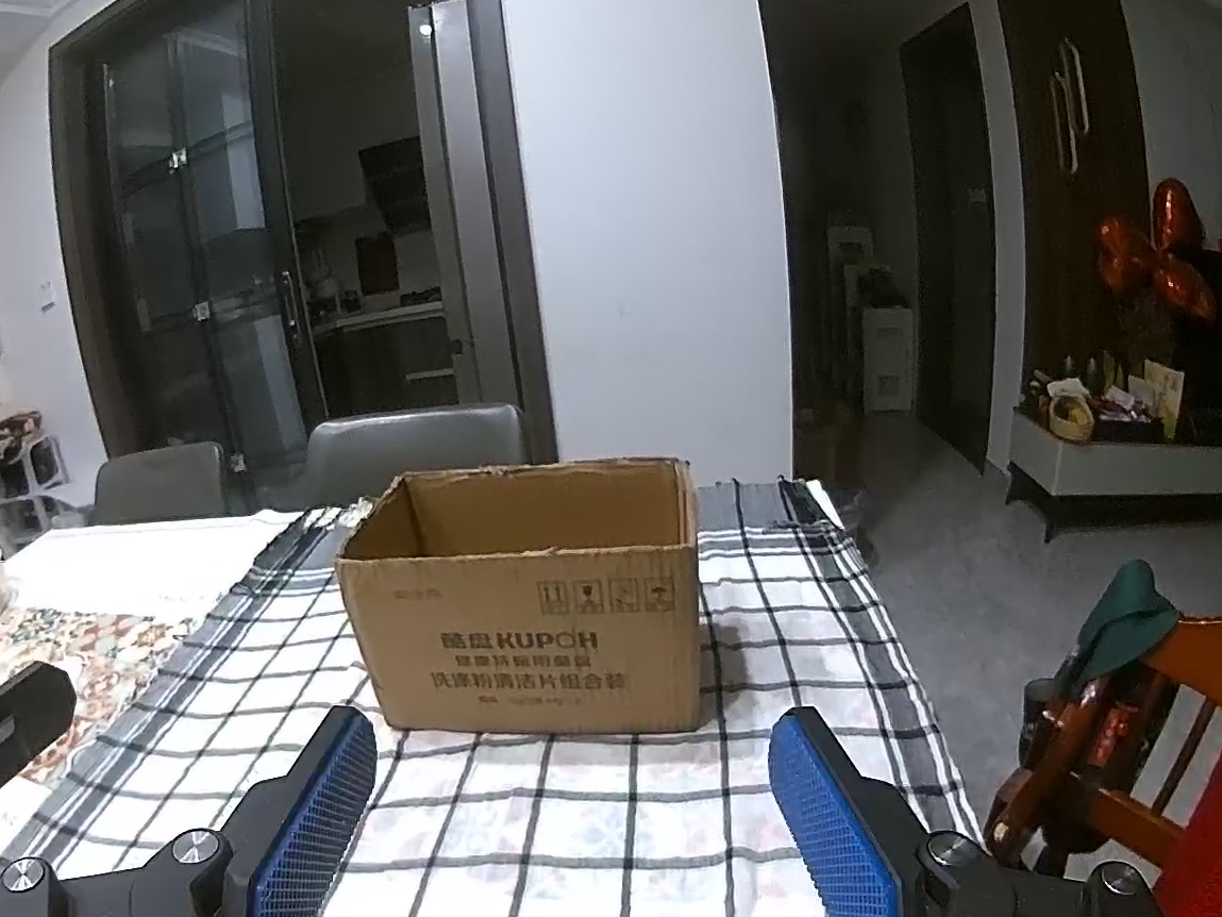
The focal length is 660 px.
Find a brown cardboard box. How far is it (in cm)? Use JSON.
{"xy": [536, 597], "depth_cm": 39.5}
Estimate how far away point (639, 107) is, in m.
1.237
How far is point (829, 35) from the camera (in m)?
2.581
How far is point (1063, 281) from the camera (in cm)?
180.3
